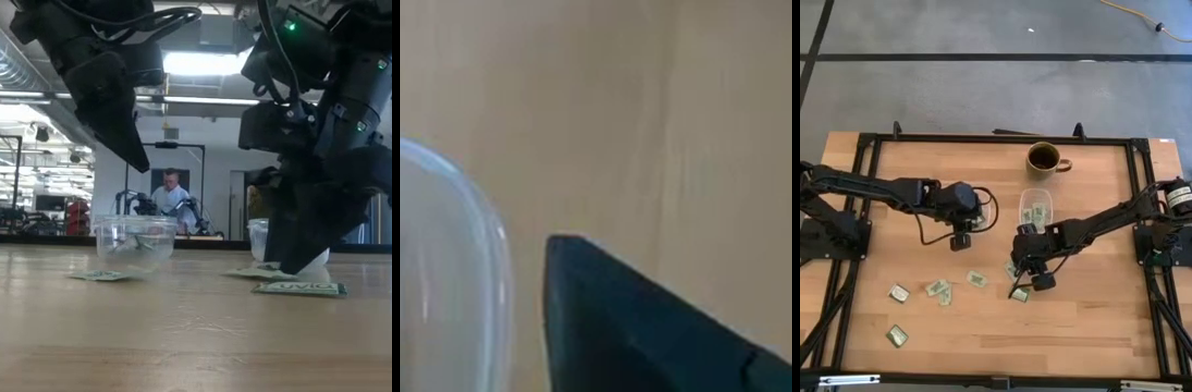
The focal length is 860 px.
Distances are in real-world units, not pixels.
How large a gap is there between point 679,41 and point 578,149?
0.130 ft

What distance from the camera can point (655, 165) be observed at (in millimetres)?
224

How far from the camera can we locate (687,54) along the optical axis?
0.760 feet

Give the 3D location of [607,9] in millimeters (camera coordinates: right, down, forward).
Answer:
(3, -49, 229)

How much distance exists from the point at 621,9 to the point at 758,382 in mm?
168

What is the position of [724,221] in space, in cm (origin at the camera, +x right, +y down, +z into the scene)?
(3.0, 0.6, 22.6)

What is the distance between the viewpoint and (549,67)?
0.731ft

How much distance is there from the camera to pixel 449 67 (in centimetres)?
21.7

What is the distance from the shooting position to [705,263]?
0.223 m

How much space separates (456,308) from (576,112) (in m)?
0.058

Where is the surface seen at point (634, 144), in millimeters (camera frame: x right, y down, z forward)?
(9, -13, 224)

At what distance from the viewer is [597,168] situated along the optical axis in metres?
0.221

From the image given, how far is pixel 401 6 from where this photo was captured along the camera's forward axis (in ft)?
0.711

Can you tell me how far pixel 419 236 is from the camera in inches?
8.19

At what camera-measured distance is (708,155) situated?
0.748 feet

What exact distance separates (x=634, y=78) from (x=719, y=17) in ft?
0.093

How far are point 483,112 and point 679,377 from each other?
152 millimetres

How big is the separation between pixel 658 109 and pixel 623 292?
0.140m
